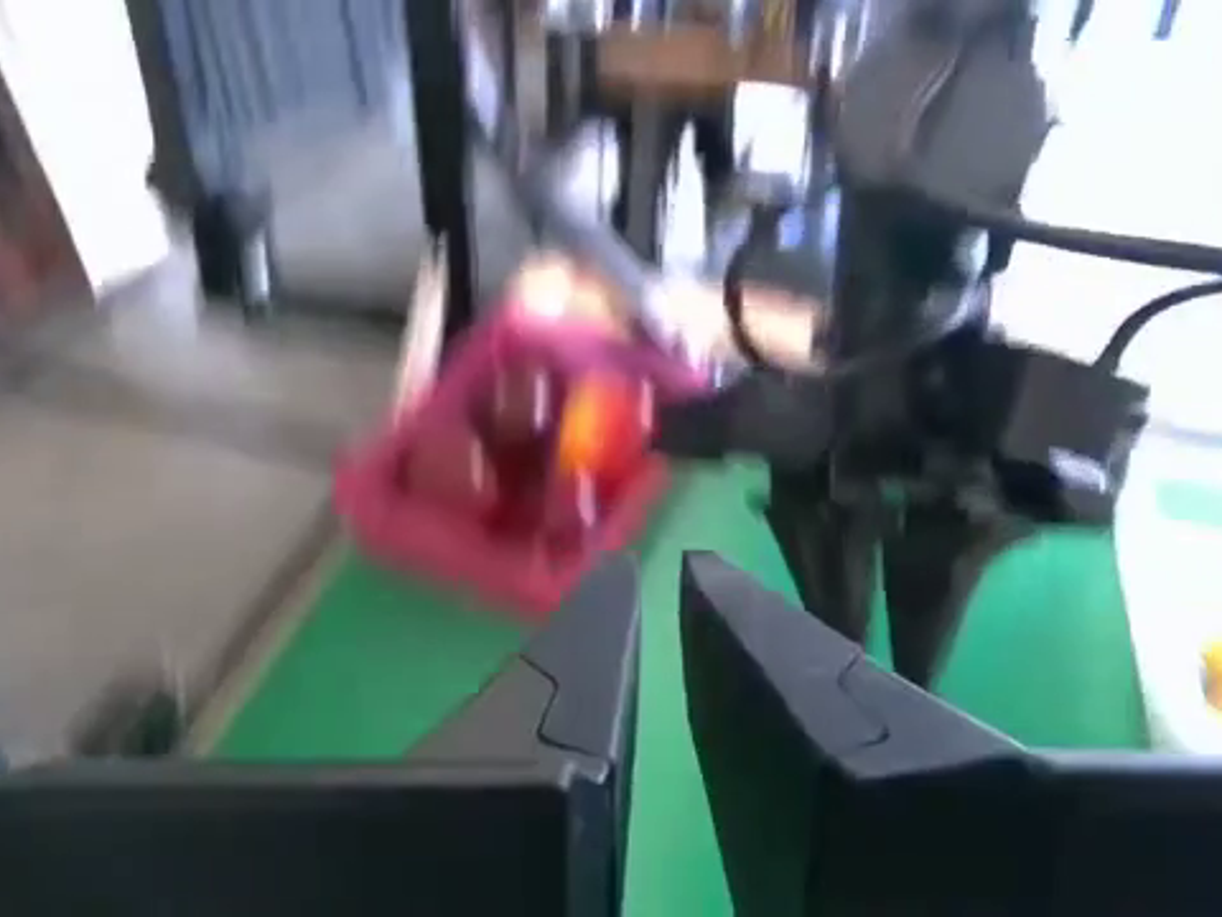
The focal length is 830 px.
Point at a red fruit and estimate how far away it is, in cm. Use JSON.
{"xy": [451, 480], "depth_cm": 55.2}
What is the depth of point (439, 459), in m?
0.56
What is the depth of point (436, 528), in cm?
53.6
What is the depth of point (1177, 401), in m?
0.72
